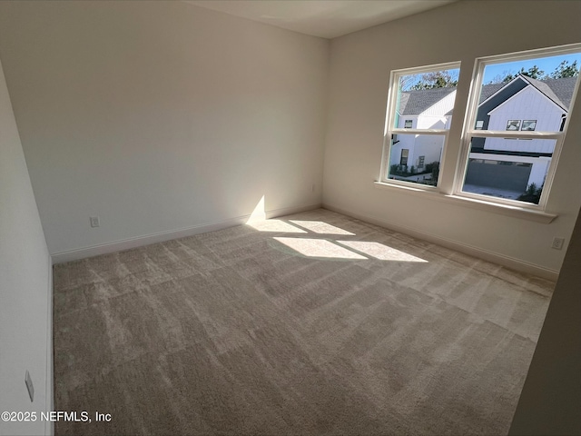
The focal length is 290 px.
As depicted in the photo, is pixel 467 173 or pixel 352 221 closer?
pixel 467 173

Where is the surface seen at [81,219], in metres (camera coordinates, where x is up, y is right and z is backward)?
(-0.01, -2.20, -3.09)

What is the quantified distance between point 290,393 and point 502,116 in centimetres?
329

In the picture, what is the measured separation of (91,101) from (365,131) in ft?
11.0

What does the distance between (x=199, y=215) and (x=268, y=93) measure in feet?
6.35

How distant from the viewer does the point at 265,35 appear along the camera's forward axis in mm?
3844

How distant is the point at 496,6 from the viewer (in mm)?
2844

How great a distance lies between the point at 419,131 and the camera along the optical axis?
3.74m

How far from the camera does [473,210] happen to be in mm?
3332

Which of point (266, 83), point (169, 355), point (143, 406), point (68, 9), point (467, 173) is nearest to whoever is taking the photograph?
point (143, 406)

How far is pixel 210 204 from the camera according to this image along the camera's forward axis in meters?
3.95

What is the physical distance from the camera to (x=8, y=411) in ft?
3.05

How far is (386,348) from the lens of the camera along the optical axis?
2004mm

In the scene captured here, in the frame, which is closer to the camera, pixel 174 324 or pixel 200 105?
pixel 174 324

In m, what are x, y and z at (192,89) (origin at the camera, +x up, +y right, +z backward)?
(1.50, -1.15, -3.45)

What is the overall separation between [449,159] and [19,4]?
14.3 ft

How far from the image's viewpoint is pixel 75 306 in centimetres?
237

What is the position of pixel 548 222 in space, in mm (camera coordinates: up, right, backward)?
(-39, 2464, -2809)

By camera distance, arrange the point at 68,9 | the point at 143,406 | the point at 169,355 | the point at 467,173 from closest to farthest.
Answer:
1. the point at 143,406
2. the point at 169,355
3. the point at 68,9
4. the point at 467,173

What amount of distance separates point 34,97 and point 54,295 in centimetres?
176

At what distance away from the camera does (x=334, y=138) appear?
4.79 metres

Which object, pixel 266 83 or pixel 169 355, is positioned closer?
pixel 169 355

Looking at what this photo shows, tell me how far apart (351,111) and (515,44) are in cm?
204
